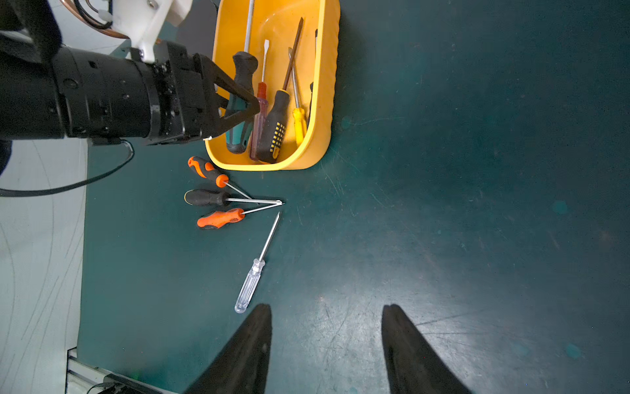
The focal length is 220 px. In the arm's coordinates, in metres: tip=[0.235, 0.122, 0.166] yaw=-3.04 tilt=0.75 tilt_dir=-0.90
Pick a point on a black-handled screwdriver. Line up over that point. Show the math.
Black-handled screwdriver: pixel (272, 136)
Where the gripper would land: (385, 265)
Error right in the image ≈ -0.137 m
Error up in the image ≈ 0.151 m
Image right, in the arm's axes = (cos(yaw), sin(yaw)) = (cos(-3.04), sin(-3.04)) = (-0.995, -0.101)
Image up, in the arm's axes = (-sin(yaw), cos(yaw)) = (0.101, -0.995)
Move = error right × image right + error up × image up = -0.137 × (-0.995, -0.101) + 0.151 × (0.101, -0.995) = (0.152, -0.136) m
Goal = tip + move = (0.235, 0.122) + (0.152, -0.136) = (0.387, -0.014) m
Distance to move = √(0.152² + (-0.136)²) = 0.204 m
Lined up to begin with (within 0.02 m)? 0.204 ≥ 0.02, so no
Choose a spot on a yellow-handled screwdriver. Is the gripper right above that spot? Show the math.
Yellow-handled screwdriver: pixel (298, 112)
Where the gripper would land: (385, 265)
Error right in the image ≈ -0.098 m
Error up in the image ≈ 0.174 m
Image right, in the arm's axes = (cos(yaw), sin(yaw)) = (cos(-3.04), sin(-3.04)) = (-0.995, -0.101)
Image up, in the arm's axes = (-sin(yaw), cos(yaw)) = (0.101, -0.995)
Move = error right × image right + error up × image up = -0.098 × (-0.995, -0.101) + 0.174 × (0.101, -0.995) = (0.115, -0.163) m
Goal = tip + move = (0.235, 0.122) + (0.115, -0.163) = (0.350, -0.041) m
Distance to move = √(0.115² + (-0.163)²) = 0.199 m
Lined up (within 0.02 m)? 0.199 ≥ 0.02, so no
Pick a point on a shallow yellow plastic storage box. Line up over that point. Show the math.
Shallow yellow plastic storage box: pixel (276, 14)
Where the gripper would land: (385, 265)
Error right in the image ≈ -0.147 m
Error up in the image ≈ 0.340 m
Image right, in the arm's axes = (cos(yaw), sin(yaw)) = (cos(-3.04), sin(-3.04)) = (-0.995, -0.101)
Image up, in the arm's axes = (-sin(yaw), cos(yaw)) = (0.101, -0.995)
Move = error right × image right + error up × image up = -0.147 × (-0.995, -0.101) + 0.340 × (0.101, -0.995) = (0.181, -0.323) m
Goal = tip + move = (0.235, 0.122) + (0.181, -0.323) = (0.416, -0.201) m
Distance to move = √(0.181² + (-0.323)²) = 0.370 m
Lined up to begin with (within 0.02 m)? 0.370 ≥ 0.02, so no
